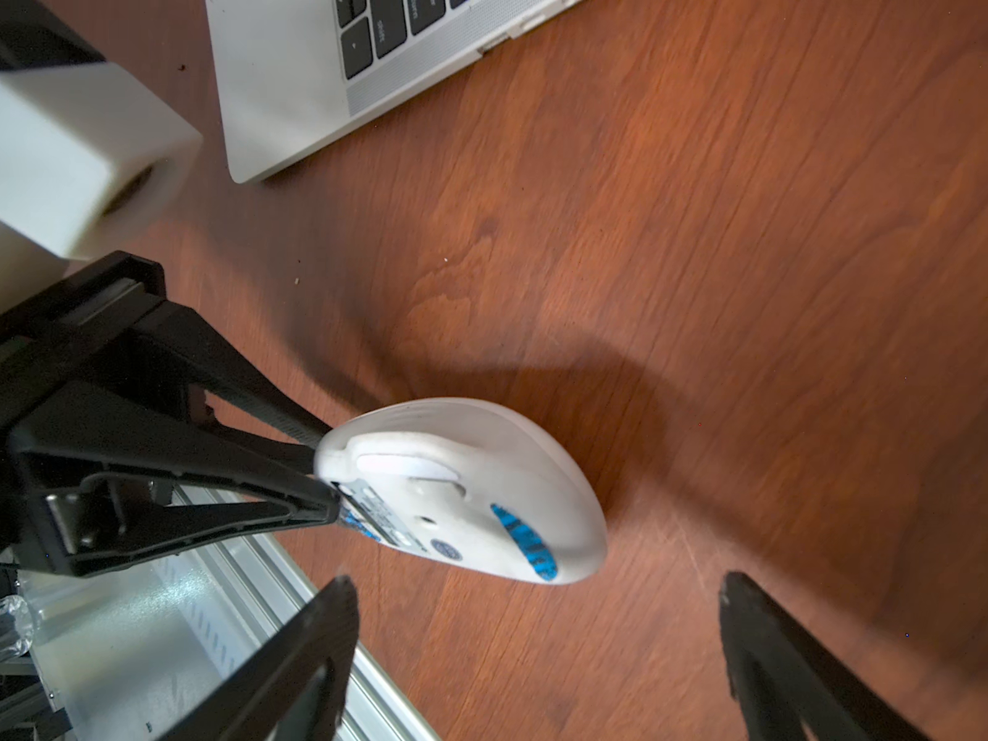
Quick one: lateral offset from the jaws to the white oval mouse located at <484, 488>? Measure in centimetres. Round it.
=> Just about 2 centimetres left.
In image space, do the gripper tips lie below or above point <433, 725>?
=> In the picture, the gripper tips are above point <433, 725>.
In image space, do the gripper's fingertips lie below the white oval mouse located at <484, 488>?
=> Yes.
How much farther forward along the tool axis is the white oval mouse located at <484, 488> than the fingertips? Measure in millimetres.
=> Approx. 26 millimetres.
